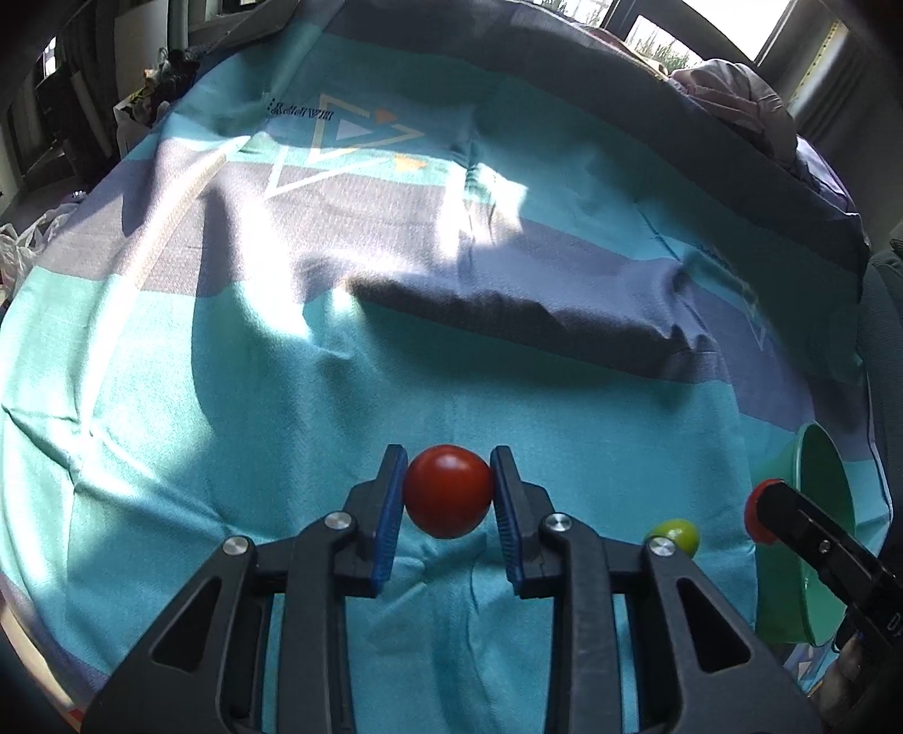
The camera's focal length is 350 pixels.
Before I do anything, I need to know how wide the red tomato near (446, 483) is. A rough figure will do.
28 mm.
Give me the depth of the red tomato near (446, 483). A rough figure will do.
102 mm.
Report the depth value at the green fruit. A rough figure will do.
153 mm.
